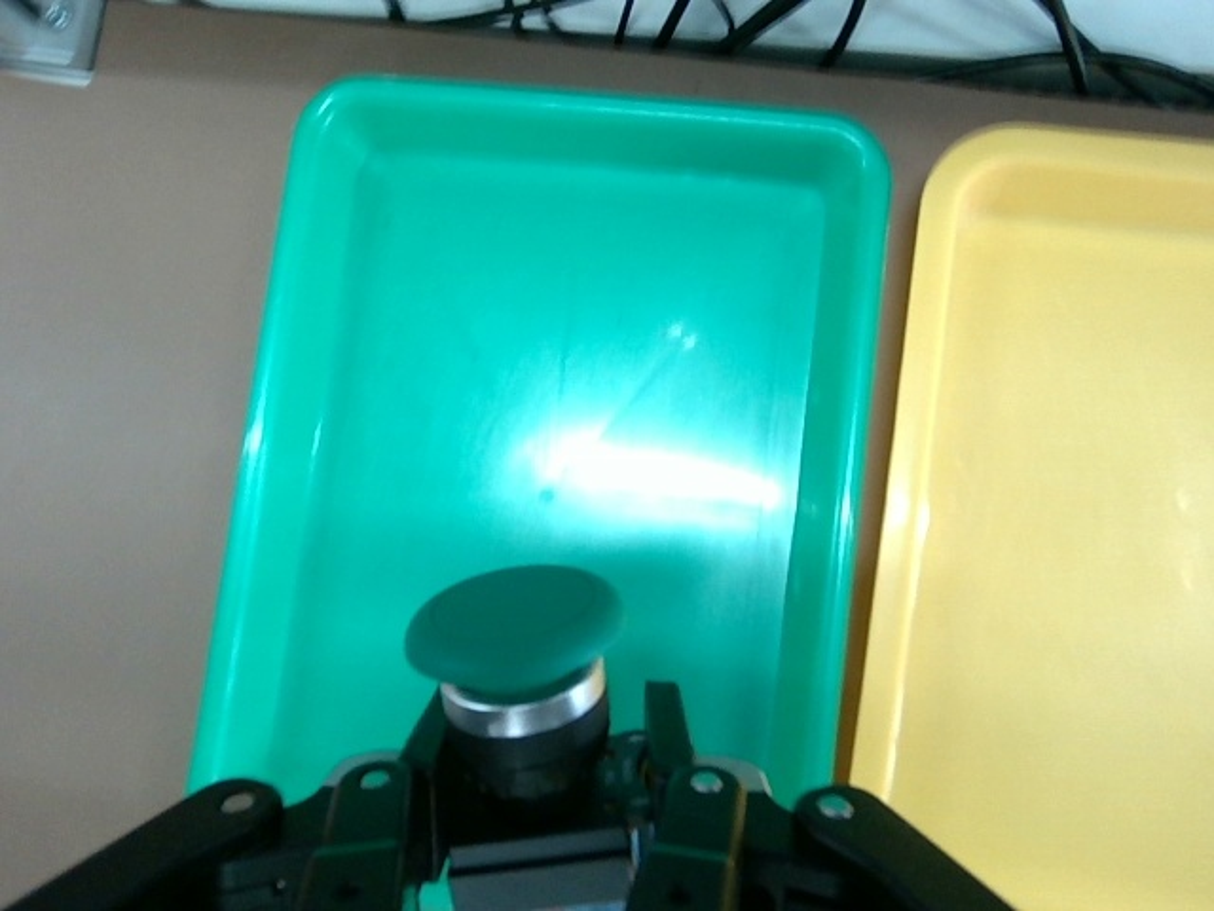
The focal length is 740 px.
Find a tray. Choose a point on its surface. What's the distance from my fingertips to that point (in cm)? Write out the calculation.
Where the fingertips would meet: at (563, 726), depth ~ 16.4 cm
Tray: at (571, 323), depth ~ 32.2 cm
Ahead = object depth - fingertip depth = 32.2 - 16.4 = 15.8 cm
Right of the fingertips ~ -0.7 cm
Down from the fingertips ~ -11.9 cm
Straight-line distance = sqrt(ahead**2 + right**2 + down**2) = sqrt(15.8**2 + (-0.7)**2 + (-11.9)**2) = 19.8 cm
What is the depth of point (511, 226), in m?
0.328
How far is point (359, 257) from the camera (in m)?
0.330
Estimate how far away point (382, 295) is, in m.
0.328
